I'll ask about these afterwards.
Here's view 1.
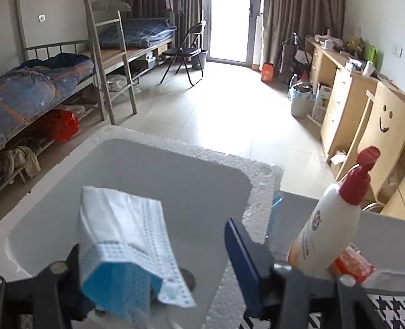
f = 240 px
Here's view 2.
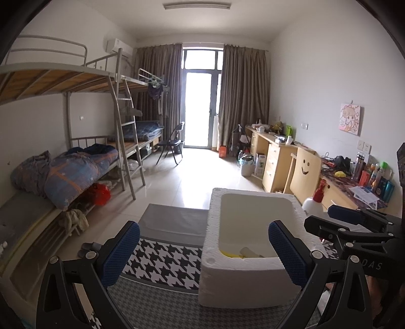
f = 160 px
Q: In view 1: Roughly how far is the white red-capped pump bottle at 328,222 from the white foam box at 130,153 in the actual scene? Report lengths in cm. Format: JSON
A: {"answer_cm": 20.0}
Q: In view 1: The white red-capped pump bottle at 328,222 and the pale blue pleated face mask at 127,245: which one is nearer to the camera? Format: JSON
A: {"answer": "pale blue pleated face mask"}
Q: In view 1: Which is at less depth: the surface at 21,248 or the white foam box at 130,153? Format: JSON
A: {"answer": "surface at 21,248"}
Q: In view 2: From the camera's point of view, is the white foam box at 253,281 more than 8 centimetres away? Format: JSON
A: {"answer": true}
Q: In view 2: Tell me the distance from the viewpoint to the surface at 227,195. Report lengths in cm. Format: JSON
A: {"answer_cm": 28.2}
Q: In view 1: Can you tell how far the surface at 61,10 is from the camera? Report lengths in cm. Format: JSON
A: {"answer_cm": 196.0}
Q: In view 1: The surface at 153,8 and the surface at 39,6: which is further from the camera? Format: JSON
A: {"answer": "surface at 153,8"}
